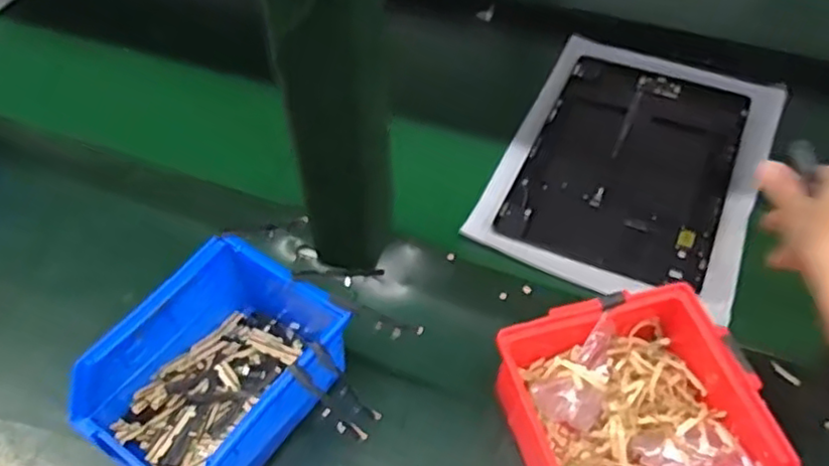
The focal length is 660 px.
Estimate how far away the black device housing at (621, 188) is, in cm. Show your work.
Opposite edges: (520, 166), (720, 218)
Real size: about 17.2 cm
Size in pixels = sqrt((720 - 520)^2 + (218 - 166)^2) = 207 px
Depth = focal length * real size / size in pixels = 660 * 17.2 / 207 = 54.8 cm
